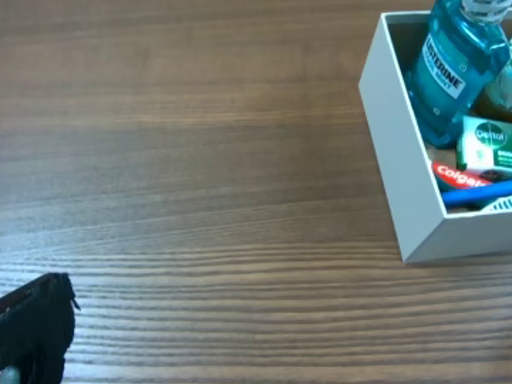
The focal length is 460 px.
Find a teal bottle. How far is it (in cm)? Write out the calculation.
Pixel: (462, 59)
Opposite edges: (427, 37), (501, 68)
Size in pixels = √((501 − 427)² + (68 − 37)²) = 80 px
Real size ≈ 6.4 cm
Distance from the camera = focal length × real size / size in pixels = 460 × 6.4 / 80 = 36.8 cm
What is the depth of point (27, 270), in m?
0.354
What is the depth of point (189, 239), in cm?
37.7
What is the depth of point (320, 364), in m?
0.336
